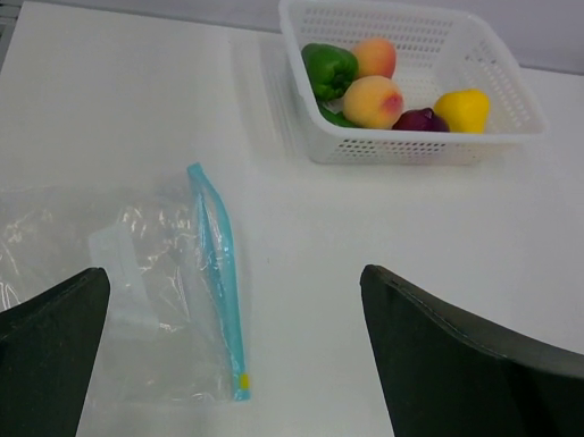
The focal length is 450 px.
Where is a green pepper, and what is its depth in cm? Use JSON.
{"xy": [332, 66], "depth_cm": 61.3}
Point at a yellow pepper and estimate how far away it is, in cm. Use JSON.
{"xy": [464, 109], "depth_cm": 62.6}
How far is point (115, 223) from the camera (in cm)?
51.0
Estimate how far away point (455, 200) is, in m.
0.621
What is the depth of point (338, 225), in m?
0.563
